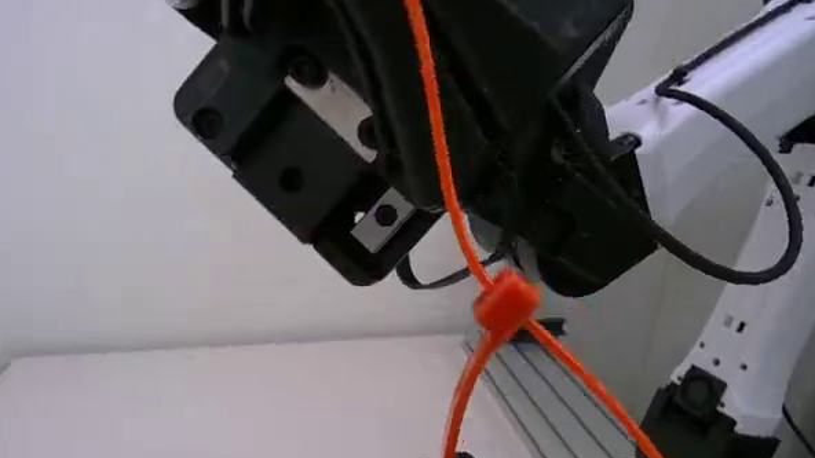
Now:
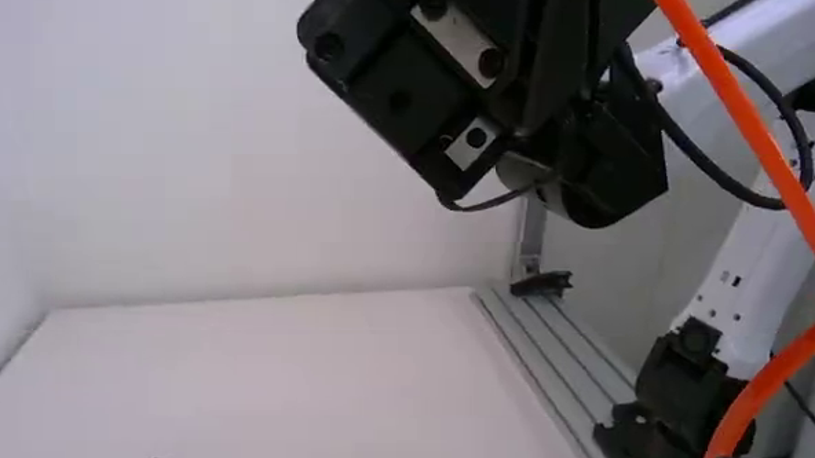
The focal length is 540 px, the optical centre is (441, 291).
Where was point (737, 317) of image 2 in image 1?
[743, 366]
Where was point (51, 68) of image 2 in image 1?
[29, 108]
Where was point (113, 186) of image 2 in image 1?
[88, 228]
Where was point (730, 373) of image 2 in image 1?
[738, 429]
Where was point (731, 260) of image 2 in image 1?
[734, 304]
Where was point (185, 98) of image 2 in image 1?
[166, 140]
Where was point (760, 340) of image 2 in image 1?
[770, 392]
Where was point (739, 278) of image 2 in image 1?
[744, 323]
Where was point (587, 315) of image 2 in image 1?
[582, 364]
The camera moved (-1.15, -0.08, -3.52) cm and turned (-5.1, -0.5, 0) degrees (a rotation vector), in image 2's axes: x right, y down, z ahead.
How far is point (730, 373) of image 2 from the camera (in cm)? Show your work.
In image 1: (738, 429)
Lens distortion: small
With the camera's turn undone = (738, 429) rotated by (5.1, 0.5, 0) degrees = (739, 379)
Disparity in x = 739 - 730 = 9 px, too small to triangulate
Depth by eye ≈ 40.7 cm
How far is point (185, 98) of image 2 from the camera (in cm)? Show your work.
In image 1: (166, 140)
Lens distortion: small
With the camera's turn undone = (166, 140) rotated by (5.1, 0.5, 0) degrees = (164, 88)
Disparity in x = 164 - 185 = -21 px
Pixels from centre = 164 - 441 = -277 px
Depth = (focal length · move right - pixels from centre · move ahead) / disparity = (540 · (-1.15) - (-277) · (-3.52)) / (-21) = (-621 - 975.04) / (-21) = -1596.04 / (-21) = 76.0 cm
